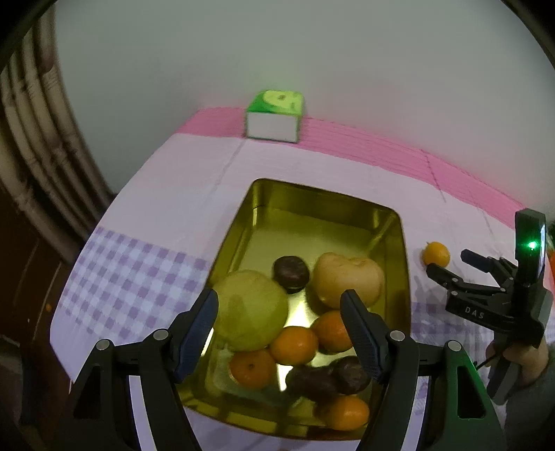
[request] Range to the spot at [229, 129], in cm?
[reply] 39.9 centimeters.
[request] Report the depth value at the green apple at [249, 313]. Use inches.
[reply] 5.4 inches.
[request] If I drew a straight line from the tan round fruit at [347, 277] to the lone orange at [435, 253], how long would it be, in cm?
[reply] 15.6 centimeters.
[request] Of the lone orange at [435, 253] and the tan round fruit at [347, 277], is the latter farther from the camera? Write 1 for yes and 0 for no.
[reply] 0
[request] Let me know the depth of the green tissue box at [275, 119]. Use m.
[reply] 0.341 meters.
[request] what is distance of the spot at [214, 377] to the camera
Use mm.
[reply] 152 millimeters.
